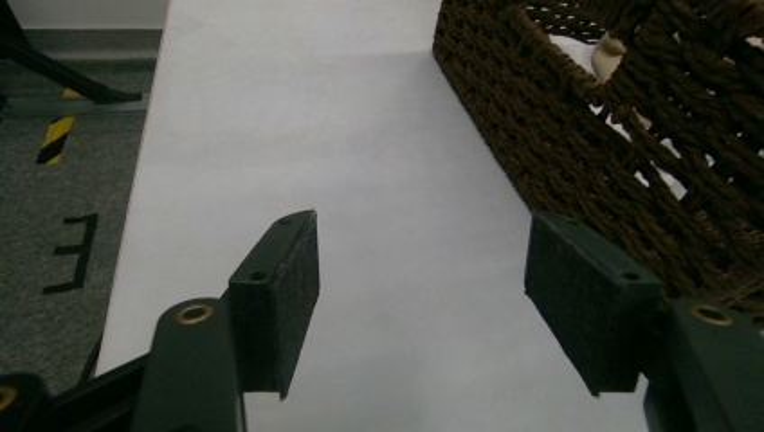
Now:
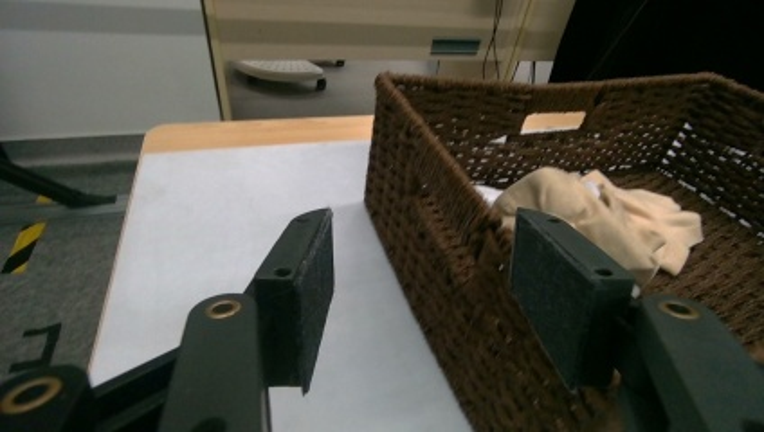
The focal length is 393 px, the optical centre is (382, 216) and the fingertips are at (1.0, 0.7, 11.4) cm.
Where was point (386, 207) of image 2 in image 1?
[467, 41]
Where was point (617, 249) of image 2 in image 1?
out of view
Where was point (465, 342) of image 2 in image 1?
[581, 175]
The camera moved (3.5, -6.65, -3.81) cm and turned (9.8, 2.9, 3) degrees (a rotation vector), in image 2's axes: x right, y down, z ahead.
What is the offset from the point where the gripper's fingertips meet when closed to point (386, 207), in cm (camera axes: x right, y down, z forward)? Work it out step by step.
Match in image 1: (467, 41)
Lens distortion: small
Corrected for the turn = (467, 41) rotated by (-9.8, -2.9, -3) degrees = (435, 114)
Disparity in y = 114 − 207 = -93 px
Pixels from centre = 114 − 216 = -102 px
Depth = (focal length × move down − pixels from centre × move ahead) ÷ disparity = (393 × (-6.65) − (-102) × (-3.81)) ÷ (-93) = (-2613.45 − 388.62) ÷ (-93) = -3002.07 ÷ (-93) = 32.3 cm
Right of the camera = (x − centre x) × depth ÷ focal length = (386 − 382) × 32.3 ÷ 393 = 0.3 cm
Down from the camera = (y − centre y) × depth ÷ focal length = (207 − 216) × 32.3 ÷ 393 = -0.7 cm
From the fingertips = (right, down, depth) − fingertips = (0.3, -0.7, 32.3) − (1.0, 0.7, 11.4) = (-0.7, -1.4, 20.9) cm
Between the fingers? no
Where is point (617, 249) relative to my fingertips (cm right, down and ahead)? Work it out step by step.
Match in image 1: out of view, so can't triangulate
Depth ≈ 26.9 cm
Right of the camera = (x − centre x) × depth ÷ focal length = (617 − 382) × 26.9 ÷ 393 = 16.1 cm
Down from the camera = (y − centre y) × depth ÷ focal length = (249 − 216) × 26.9 ÷ 393 = 2.3 cm
From the fingertips = (right, down, depth) − fingertips = (16.1, 2.3, 26.9) − (1.0, 0.7, 11.4) = (15.1, 1.6, 15.5) cm
Between the fingers? no
